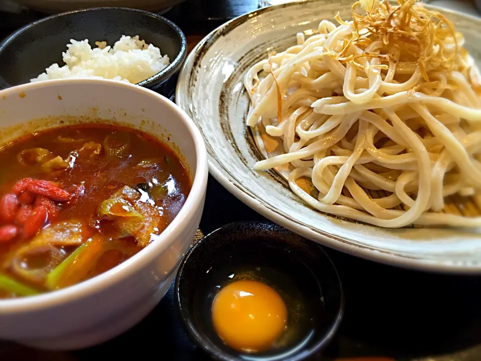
viewer distance to the raw egg yolk ... 252 mm.
width of the raw egg yolk ... 36 mm.
